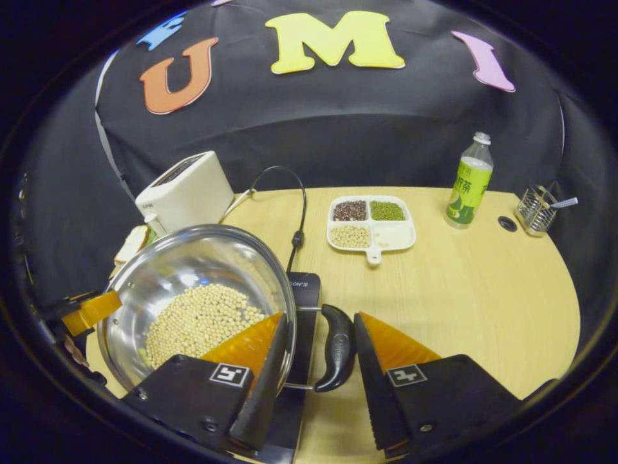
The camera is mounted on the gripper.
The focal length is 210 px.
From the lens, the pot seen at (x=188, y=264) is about 231 millimetres away.
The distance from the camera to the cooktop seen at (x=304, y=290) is 233 millimetres.
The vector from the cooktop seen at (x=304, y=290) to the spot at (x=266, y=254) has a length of 82 millimetres.
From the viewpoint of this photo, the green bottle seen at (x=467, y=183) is 271 millimetres away.
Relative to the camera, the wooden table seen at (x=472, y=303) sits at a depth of 218 millimetres.
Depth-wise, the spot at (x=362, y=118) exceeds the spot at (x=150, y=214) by 173 millimetres.
